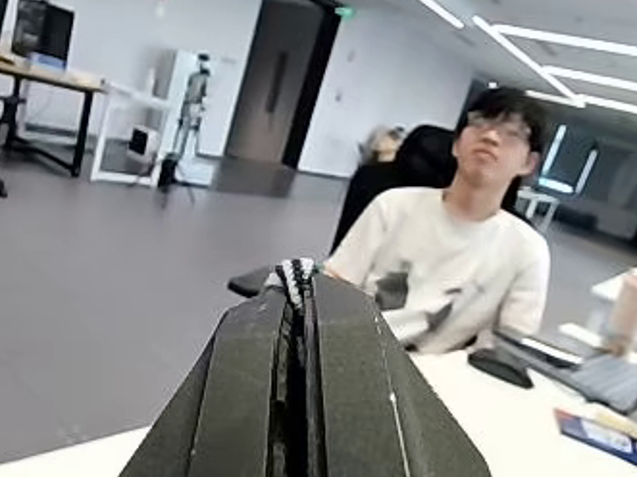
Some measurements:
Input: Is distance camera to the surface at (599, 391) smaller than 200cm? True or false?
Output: True
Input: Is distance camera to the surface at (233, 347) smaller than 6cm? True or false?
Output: False
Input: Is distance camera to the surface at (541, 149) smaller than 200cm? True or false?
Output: True
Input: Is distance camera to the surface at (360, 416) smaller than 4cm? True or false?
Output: False
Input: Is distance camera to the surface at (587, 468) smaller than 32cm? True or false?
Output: False
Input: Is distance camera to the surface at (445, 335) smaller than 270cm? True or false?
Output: True
